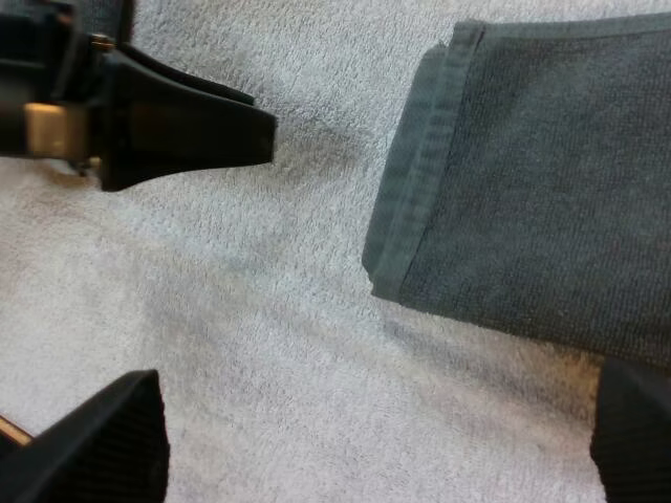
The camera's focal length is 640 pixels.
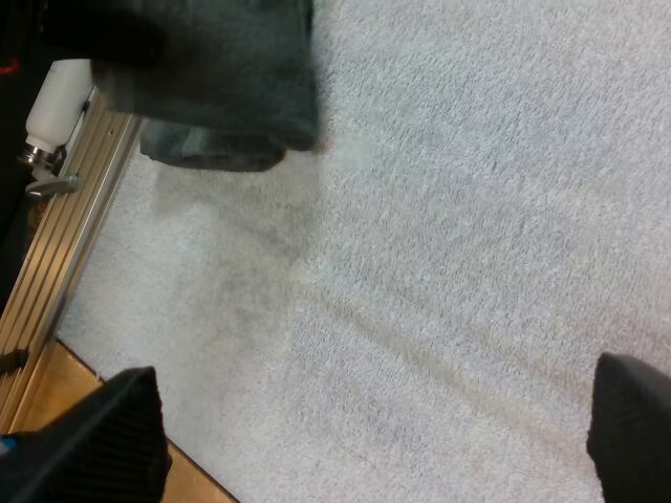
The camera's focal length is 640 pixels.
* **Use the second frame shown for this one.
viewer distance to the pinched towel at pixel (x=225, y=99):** 41.1 cm
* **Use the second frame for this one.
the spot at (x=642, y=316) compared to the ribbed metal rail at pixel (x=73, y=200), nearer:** The spot at (x=642, y=316)
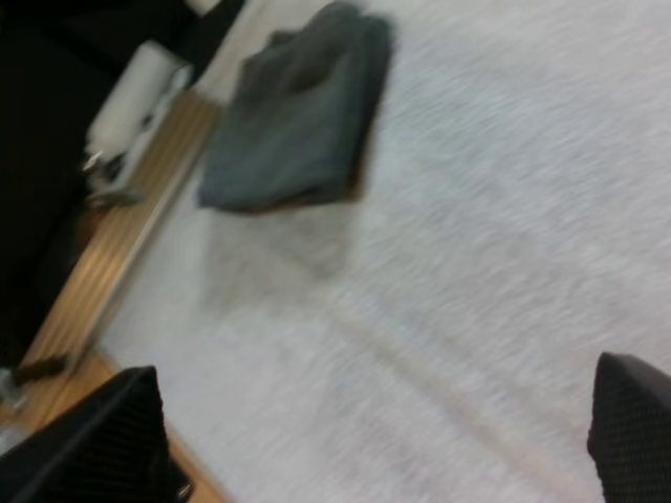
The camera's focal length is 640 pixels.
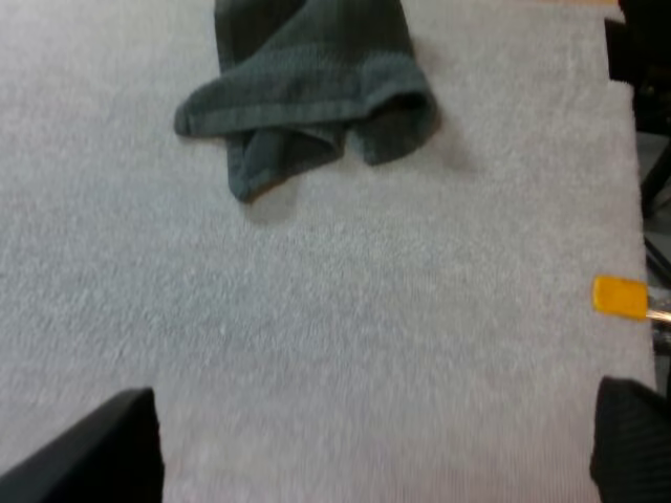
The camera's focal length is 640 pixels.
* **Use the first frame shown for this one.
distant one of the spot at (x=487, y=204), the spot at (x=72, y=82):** The spot at (x=487, y=204)
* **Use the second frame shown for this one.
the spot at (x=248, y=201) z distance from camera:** 49.7 cm
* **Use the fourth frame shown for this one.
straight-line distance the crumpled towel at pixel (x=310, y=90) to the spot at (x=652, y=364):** 30.4 cm
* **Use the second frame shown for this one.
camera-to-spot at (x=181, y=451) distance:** 47.9 cm
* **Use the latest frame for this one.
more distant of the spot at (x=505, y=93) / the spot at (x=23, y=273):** The spot at (x=505, y=93)
